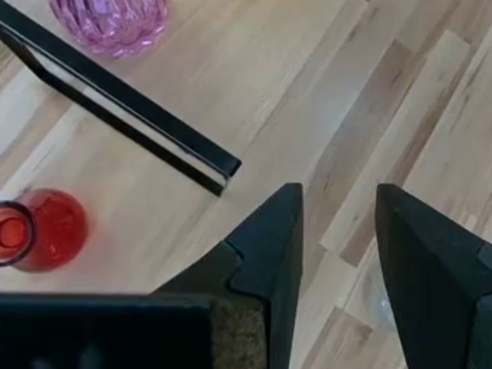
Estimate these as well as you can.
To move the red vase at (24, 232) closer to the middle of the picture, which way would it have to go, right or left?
Right.

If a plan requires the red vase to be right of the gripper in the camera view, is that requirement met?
No.

